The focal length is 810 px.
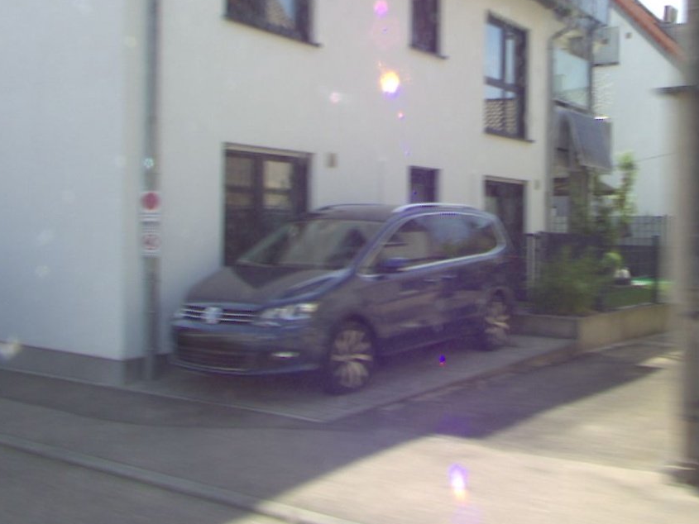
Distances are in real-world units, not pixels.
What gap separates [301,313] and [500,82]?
8.62m

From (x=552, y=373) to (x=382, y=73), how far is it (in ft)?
15.5

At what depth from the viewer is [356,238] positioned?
31.1ft

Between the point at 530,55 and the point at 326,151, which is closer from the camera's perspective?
the point at 326,151

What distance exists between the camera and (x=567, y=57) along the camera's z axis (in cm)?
1602

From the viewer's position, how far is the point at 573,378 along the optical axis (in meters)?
8.83

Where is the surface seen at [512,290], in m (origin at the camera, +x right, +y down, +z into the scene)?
(2.08, 0.35, 10.17)

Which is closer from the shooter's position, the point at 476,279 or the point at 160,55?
the point at 160,55

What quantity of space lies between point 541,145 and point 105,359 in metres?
9.88

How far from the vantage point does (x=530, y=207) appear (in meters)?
15.2

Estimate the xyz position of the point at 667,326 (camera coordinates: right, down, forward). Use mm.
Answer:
(5393, 1041, 13397)

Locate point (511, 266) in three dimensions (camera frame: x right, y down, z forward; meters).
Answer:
(2.07, 0.06, 10.17)

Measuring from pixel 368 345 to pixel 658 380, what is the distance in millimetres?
3477

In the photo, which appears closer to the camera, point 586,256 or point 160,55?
point 160,55

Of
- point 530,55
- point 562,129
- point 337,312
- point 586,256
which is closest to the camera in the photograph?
point 337,312

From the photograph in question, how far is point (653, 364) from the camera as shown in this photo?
32.8ft

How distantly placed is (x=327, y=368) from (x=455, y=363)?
7.69 feet

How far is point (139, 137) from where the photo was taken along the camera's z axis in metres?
8.19

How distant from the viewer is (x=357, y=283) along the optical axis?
7536 mm

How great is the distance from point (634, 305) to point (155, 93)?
8406mm

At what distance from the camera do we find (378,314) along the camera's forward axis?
7661 millimetres

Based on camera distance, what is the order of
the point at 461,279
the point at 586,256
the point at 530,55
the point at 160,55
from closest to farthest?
1. the point at 160,55
2. the point at 461,279
3. the point at 586,256
4. the point at 530,55

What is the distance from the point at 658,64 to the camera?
2477 centimetres
